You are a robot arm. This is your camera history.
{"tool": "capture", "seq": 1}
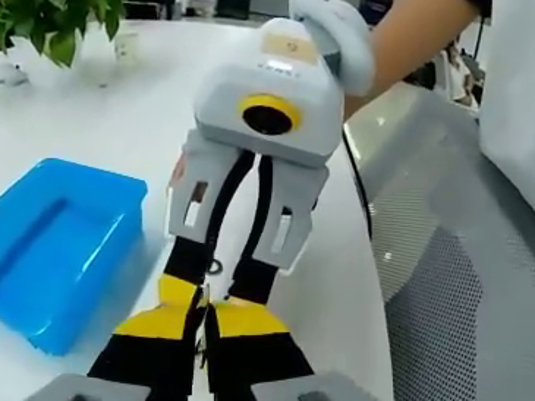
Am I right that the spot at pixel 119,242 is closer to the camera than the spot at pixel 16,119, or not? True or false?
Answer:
True.
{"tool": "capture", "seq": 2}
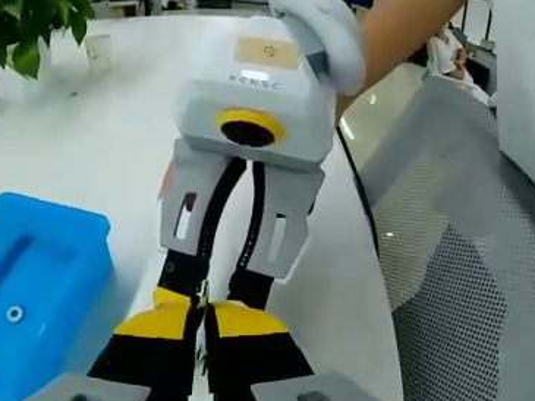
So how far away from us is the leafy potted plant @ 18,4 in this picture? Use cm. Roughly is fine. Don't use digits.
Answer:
Twenty-eight centimetres.
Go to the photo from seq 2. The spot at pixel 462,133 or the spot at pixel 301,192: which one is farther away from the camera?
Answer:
The spot at pixel 462,133.
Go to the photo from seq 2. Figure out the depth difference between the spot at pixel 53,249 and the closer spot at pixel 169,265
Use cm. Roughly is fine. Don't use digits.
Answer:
Seven centimetres.
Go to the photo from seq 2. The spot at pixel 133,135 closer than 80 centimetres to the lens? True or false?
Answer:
True.
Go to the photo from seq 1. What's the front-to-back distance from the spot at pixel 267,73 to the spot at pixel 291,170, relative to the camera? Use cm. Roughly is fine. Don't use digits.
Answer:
Six centimetres.
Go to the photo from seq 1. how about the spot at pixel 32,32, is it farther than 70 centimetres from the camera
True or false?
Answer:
False.
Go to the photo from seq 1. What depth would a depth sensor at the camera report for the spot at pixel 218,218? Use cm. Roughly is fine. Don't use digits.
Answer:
Seventeen centimetres.
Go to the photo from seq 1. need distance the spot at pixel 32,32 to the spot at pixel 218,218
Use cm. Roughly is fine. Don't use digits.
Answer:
Fifty-two centimetres.
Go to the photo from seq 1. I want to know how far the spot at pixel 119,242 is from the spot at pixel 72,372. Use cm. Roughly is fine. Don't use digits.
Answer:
Eleven centimetres.
